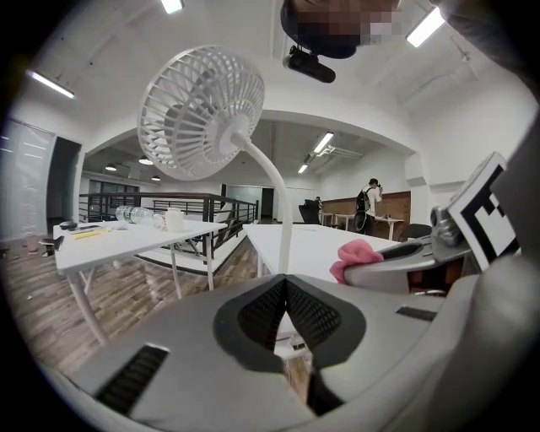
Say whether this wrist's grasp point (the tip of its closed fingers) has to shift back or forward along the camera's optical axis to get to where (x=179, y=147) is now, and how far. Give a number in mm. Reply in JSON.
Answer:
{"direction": "back", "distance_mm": 31}

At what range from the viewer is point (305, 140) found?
418.1 centimetres

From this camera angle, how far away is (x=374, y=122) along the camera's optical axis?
147.5 cm

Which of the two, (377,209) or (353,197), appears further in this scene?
(353,197)

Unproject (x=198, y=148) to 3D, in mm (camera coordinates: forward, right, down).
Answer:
(96, -75, -56)

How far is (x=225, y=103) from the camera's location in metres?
0.082

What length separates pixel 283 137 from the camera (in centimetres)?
411.7

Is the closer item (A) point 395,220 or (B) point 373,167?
(A) point 395,220

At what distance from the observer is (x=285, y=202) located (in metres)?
0.117

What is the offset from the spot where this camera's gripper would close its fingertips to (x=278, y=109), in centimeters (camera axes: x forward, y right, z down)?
(125.8, -3.7, -134.4)

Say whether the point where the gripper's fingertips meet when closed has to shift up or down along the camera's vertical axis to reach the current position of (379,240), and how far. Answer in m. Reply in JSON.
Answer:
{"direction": "down", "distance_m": 0.089}

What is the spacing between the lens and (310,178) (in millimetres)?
5734

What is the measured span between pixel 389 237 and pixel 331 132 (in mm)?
2894

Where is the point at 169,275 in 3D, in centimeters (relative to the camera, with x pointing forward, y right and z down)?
(108.8, -129.2, 75.7)

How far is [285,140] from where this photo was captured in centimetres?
427.8

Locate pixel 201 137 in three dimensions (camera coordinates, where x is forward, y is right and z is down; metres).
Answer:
(0.091, -0.069, -0.063)

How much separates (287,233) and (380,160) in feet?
13.294

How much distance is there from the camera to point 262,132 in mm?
3764

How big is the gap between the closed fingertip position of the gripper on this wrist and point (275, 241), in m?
0.350

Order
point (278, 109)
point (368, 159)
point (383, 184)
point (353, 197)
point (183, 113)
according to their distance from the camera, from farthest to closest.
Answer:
1. point (353, 197)
2. point (368, 159)
3. point (383, 184)
4. point (278, 109)
5. point (183, 113)

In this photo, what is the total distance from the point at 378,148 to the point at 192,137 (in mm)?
4242

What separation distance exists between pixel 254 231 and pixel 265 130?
4.087 m

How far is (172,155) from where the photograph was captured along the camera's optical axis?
80mm

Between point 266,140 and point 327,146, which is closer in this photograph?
point 327,146

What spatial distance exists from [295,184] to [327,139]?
2.847 m

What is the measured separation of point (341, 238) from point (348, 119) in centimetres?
180.8

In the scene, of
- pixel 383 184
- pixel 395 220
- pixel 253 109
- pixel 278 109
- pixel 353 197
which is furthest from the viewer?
pixel 353 197
